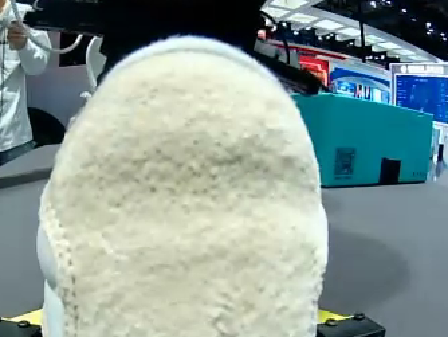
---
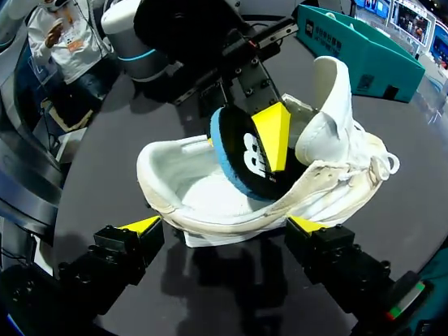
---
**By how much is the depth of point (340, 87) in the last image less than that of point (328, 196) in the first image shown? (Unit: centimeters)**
31.2cm.

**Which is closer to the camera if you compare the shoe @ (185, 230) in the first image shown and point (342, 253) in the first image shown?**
The shoe @ (185, 230) in the first image shown.

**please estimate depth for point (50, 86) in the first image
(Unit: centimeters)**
213.7cm.

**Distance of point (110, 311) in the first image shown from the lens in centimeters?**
4.6cm.

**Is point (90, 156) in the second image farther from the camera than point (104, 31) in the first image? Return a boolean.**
True

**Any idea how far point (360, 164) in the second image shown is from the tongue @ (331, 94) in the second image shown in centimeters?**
7.5cm.

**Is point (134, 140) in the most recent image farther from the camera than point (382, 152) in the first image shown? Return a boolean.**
False

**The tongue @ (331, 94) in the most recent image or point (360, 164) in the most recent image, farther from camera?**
Point (360, 164) in the most recent image.

